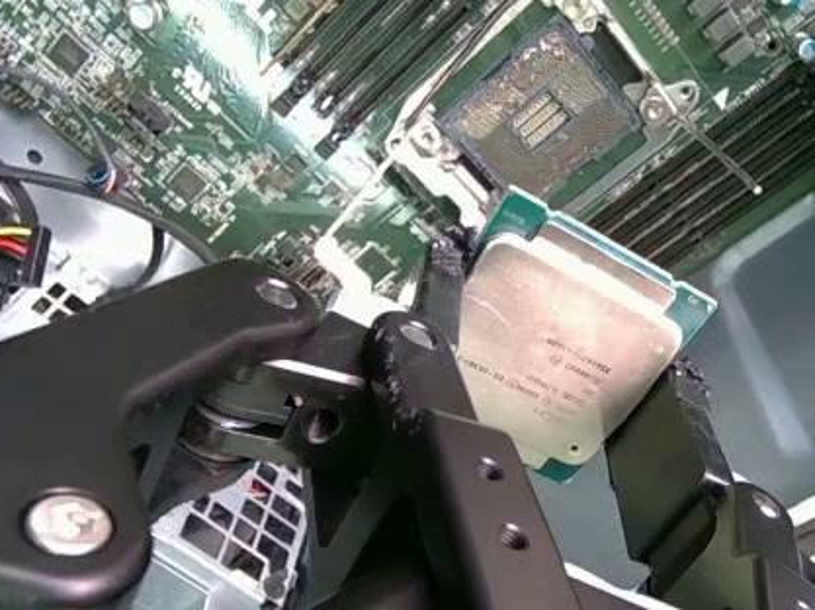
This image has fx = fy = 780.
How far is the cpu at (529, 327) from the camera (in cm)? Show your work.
Real span ~ 4.1 cm
Edge pixels: (462, 288), (644, 395)
Span in pixels = sqrt((644 - 462)**2 + (395 - 288)**2) = 211 px
Distance from the camera = focal length * real span / span in pixels = 780 * 4.1 / 211 = 15.2 cm
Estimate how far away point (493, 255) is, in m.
0.141
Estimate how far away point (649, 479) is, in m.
0.139
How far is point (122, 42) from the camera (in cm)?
27.6
